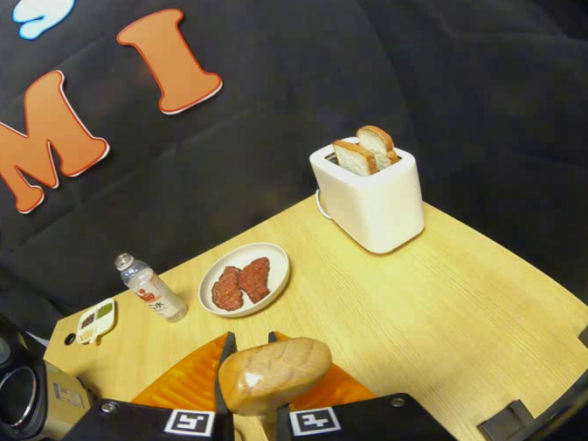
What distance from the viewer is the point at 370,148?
1.451ft

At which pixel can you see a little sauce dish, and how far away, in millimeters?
(95, 320), 590 millimeters

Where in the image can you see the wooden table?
[430, 310]

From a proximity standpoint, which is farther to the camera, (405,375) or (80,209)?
(80,209)

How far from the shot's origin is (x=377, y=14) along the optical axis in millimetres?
548

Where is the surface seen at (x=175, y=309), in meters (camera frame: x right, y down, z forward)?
(-0.231, 0.206, 0.501)

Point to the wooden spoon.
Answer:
(274, 375)

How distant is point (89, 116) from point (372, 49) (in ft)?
2.544

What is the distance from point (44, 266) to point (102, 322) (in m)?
0.323

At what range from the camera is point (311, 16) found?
0.544 metres

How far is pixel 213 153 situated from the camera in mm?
652

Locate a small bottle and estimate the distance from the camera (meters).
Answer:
(150,288), 0.459 meters

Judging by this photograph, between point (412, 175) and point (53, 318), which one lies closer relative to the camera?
point (412, 175)

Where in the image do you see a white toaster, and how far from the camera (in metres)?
[373,192], 0.390 metres

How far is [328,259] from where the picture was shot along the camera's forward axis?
1.711ft

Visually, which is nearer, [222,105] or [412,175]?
[412,175]

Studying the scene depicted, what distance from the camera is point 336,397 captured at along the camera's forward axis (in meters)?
0.086

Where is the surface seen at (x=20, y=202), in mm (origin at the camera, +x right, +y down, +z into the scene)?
(-741, -50, 495)

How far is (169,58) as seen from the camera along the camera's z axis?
0.497 metres

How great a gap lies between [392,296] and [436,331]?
9.9 centimetres

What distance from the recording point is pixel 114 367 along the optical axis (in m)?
0.432

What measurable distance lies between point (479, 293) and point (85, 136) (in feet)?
2.777
